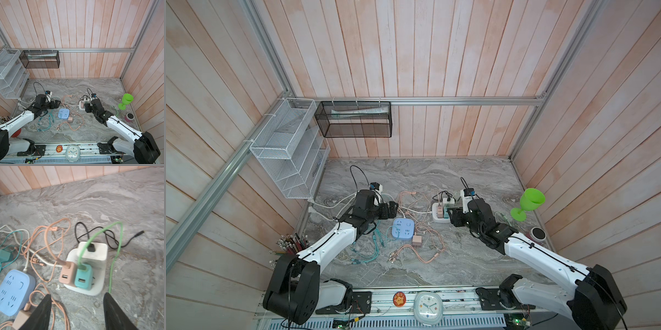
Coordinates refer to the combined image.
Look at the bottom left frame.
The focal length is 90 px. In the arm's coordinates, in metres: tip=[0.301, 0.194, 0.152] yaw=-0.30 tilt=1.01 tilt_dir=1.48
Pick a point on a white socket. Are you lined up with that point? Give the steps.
White socket: pixel (99, 279)
Spot straight below the gripper: (93, 299)
Gap right in the image ≈ 0.022 m
Gap up in the image ≈ 0.035 m
Image right, in the arm's axes = (cos(yaw), sin(yaw)) = (cos(-0.30), sin(-0.30)) = (0.955, -0.296)
Image up, in the arm's axes = (-sin(yaw), cos(yaw)) = (0.296, 0.955)
Move = gap right * image right + gap up * image up = 0.022 * (0.955, -0.296) + 0.035 * (0.296, 0.955) = (0.031, 0.027) m
Target = tip + move = (0.301, 0.194) + (0.031, 0.027) = (0.332, 0.221) m
Length of the move = sqrt(0.031^2 + 0.027^2) = 0.041 m
Lined up (within 0.02 m)? 0.041 >= 0.02, so no
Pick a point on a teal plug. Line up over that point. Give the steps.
Teal plug: pixel (83, 279)
Spot straight below the gripper: (93, 299)
Gap right in the image ≈ -0.004 m
Gap up in the image ≈ 0.029 m
Image right, in the arm's axes = (cos(yaw), sin(yaw)) = (cos(-0.30), sin(-0.30)) = (0.955, -0.296)
Image up, in the arm's axes = (-sin(yaw), cos(yaw)) = (0.296, 0.955)
Move = gap right * image right + gap up * image up = -0.004 * (0.955, -0.296) + 0.029 * (0.296, 0.955) = (0.005, 0.029) m
Target = tip + move = (0.301, 0.194) + (0.005, 0.029) = (0.306, 0.223) m
Length of the move = sqrt(0.005^2 + 0.029^2) = 0.029 m
Already lined up (within 0.02 m)? 0.029 >= 0.02, so no
